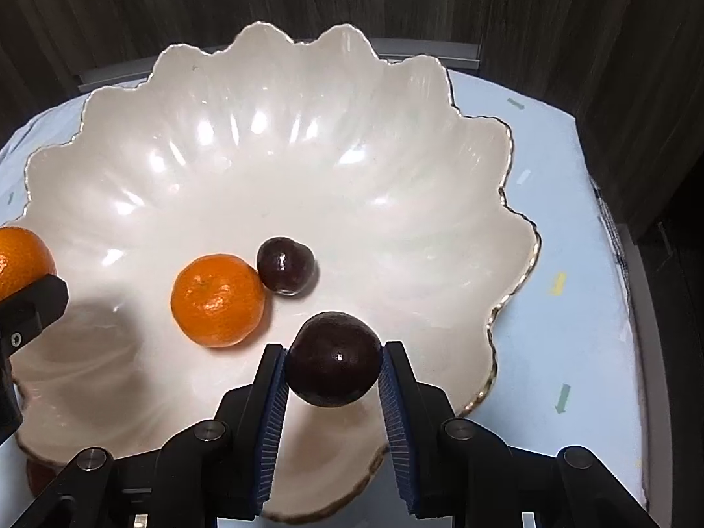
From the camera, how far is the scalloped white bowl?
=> Maybe 10.1 in.
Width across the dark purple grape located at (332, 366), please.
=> It's about 1.0 in across.
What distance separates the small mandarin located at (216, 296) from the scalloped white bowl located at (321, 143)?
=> Just about 5.1 in.
